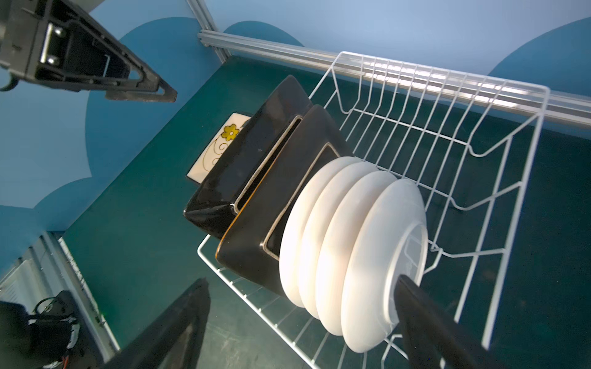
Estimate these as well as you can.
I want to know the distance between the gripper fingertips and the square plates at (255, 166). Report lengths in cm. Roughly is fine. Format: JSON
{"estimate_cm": 17}
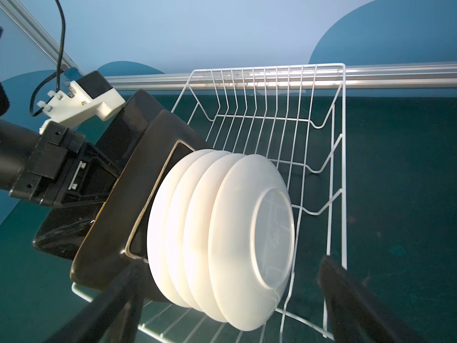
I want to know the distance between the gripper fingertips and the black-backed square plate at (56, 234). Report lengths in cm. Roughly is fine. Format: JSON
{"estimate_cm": 21}
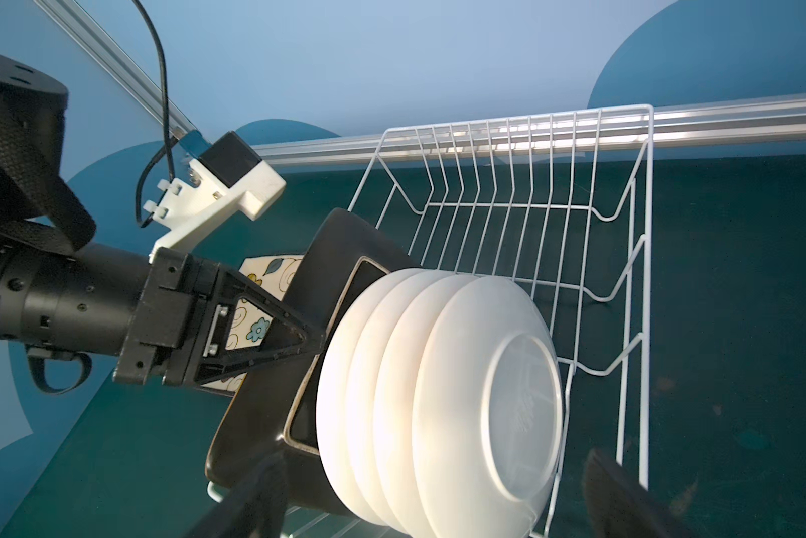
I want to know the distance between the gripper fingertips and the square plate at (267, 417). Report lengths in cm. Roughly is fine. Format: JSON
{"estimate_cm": 17}
